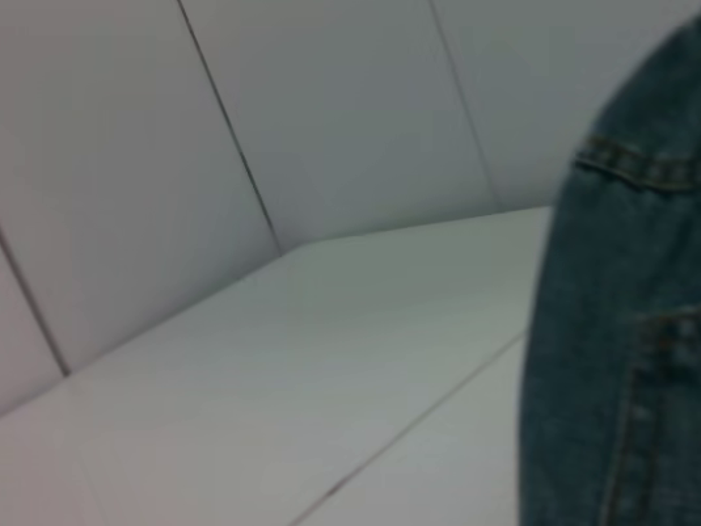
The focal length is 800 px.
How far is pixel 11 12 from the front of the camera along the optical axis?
88.1 cm

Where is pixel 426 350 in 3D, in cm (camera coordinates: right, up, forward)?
(5.5, -6.4, 58.0)

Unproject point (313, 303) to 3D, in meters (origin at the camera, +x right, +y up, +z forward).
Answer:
(-0.038, -0.042, 0.821)

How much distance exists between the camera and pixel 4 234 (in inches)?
34.14

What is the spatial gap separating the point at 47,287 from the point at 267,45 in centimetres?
39.9

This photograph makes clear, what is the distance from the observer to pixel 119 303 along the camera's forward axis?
0.952 m

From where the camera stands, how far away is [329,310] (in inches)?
30.63

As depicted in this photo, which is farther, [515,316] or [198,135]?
[198,135]

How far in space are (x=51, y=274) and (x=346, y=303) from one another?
35.8 cm

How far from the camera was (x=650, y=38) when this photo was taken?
2.342 ft

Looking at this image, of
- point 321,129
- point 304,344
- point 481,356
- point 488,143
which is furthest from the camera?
point 321,129

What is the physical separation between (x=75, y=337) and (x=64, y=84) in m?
0.294

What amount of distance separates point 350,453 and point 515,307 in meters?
0.192

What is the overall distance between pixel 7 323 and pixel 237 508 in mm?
518

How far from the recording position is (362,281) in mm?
833

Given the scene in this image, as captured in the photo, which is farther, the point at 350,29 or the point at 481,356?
the point at 350,29

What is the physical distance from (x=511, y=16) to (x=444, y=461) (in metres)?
0.513

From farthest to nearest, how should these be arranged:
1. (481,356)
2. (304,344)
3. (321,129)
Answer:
(321,129)
(304,344)
(481,356)

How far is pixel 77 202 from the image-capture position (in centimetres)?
92.3

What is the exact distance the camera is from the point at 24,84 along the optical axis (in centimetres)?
88.9

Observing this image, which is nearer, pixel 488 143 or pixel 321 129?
pixel 488 143

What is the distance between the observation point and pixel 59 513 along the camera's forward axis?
550 millimetres

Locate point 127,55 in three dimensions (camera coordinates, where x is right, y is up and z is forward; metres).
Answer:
(-0.273, 0.254, 0.972)
